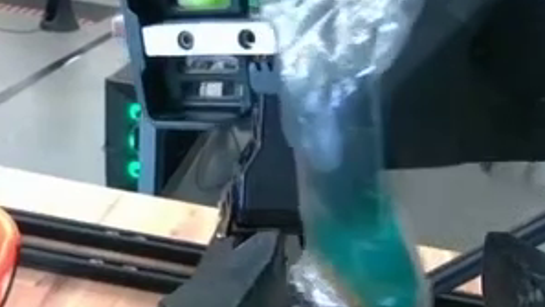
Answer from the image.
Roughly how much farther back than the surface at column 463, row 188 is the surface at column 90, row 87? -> About 0.54 m
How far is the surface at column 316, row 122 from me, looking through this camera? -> About 0.09 m
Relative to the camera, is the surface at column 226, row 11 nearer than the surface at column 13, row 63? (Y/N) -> Y
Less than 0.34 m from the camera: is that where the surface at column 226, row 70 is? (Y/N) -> Y
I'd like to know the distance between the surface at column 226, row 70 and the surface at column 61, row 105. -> About 3.22 m
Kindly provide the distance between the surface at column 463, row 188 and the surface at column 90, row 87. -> About 2.12 m
